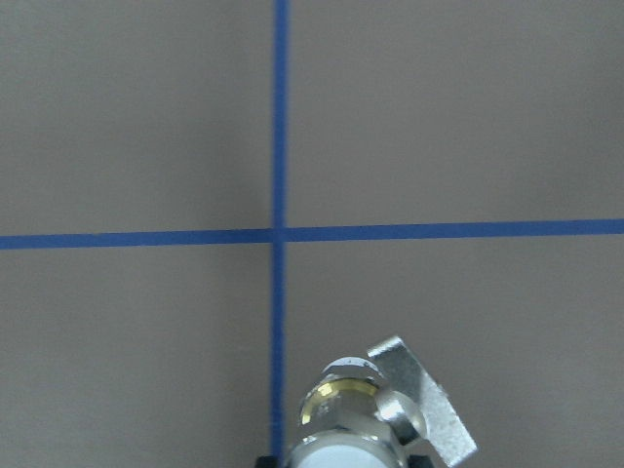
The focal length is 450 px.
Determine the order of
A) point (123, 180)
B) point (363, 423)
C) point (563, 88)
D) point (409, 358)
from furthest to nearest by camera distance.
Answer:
point (123, 180) > point (563, 88) > point (409, 358) > point (363, 423)

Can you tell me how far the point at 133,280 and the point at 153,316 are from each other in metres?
0.031

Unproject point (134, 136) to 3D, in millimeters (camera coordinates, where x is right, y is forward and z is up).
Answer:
(-128, 326, 72)

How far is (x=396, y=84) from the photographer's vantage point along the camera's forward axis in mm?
303

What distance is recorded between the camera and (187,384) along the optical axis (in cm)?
33.9

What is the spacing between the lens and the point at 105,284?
0.339 meters

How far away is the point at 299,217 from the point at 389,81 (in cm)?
11.0

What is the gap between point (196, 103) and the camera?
319 mm

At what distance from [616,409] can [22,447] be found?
1.462 feet

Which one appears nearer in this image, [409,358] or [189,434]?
[409,358]

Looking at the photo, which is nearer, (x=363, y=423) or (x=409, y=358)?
(x=363, y=423)

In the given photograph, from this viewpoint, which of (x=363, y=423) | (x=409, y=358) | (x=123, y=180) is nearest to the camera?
(x=363, y=423)

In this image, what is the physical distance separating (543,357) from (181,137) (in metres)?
0.295

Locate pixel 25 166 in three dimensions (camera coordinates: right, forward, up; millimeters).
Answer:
(-214, 337, 52)

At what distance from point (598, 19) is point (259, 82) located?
0.223m

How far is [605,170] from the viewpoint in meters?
0.295

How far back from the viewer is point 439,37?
298mm

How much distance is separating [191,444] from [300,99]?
26.7 centimetres

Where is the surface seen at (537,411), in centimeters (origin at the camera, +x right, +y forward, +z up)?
(15.7, 31.3, -12.2)

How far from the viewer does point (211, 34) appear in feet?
1.027

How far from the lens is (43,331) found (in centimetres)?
34.8

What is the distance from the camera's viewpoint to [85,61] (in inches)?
12.81

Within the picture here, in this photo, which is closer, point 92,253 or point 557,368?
point 557,368
